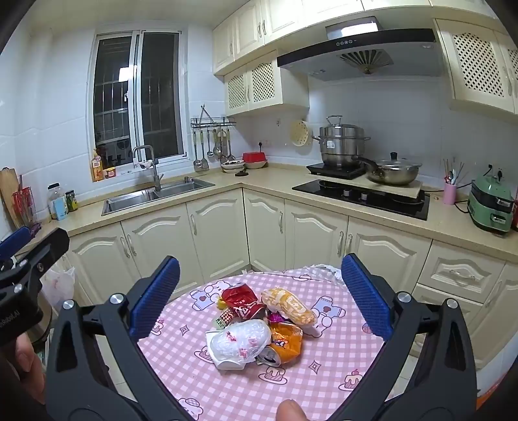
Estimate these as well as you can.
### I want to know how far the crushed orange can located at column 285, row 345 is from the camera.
31.9 cm

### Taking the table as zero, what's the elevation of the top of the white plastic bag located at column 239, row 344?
8.9 cm

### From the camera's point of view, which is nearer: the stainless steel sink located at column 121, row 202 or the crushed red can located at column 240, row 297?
the crushed red can

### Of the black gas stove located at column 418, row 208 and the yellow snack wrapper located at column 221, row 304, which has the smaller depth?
the yellow snack wrapper

